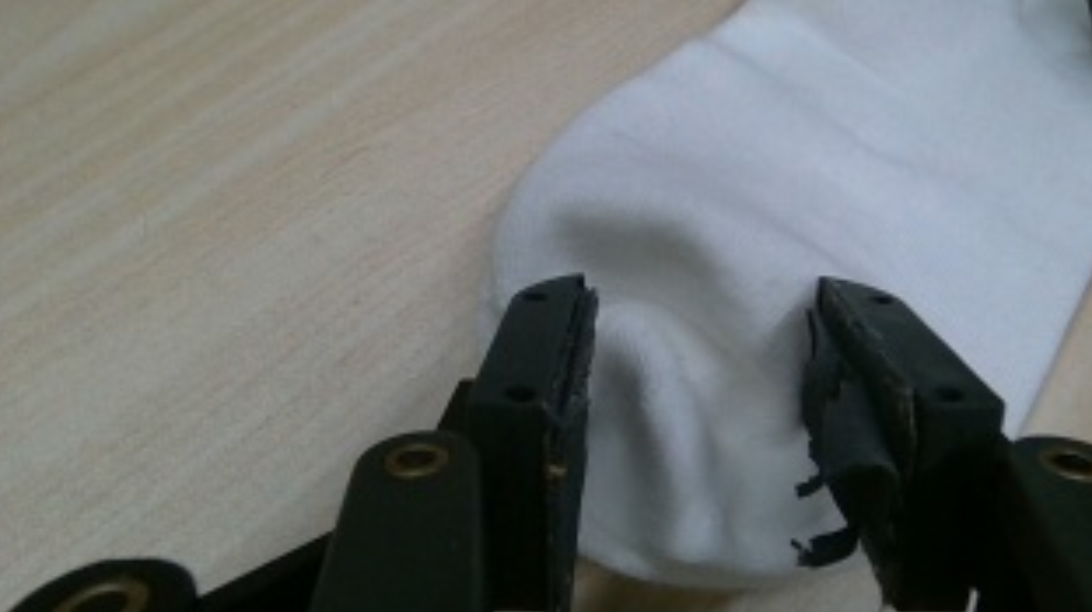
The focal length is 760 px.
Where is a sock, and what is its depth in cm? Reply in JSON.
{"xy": [897, 138], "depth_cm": 14.2}
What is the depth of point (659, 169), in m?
0.113
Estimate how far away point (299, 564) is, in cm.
6.3
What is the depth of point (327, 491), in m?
0.105
